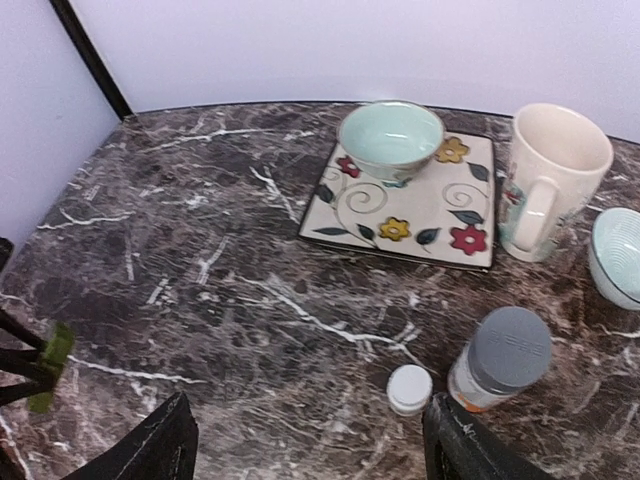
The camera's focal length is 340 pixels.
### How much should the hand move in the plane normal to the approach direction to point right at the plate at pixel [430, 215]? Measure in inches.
5.1 in right, 1.7 in down.

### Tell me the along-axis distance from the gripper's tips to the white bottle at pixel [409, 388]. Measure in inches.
3.6 in.

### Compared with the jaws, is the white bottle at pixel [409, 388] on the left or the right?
Right.

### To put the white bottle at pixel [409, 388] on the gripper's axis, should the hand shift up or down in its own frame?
Down.

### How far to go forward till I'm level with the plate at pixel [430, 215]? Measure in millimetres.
274 mm.

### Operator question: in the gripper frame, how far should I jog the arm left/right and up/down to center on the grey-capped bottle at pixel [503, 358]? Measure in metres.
0.111 m right, 0.047 m down.

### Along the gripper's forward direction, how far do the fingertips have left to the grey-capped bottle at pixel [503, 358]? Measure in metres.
0.061 m.

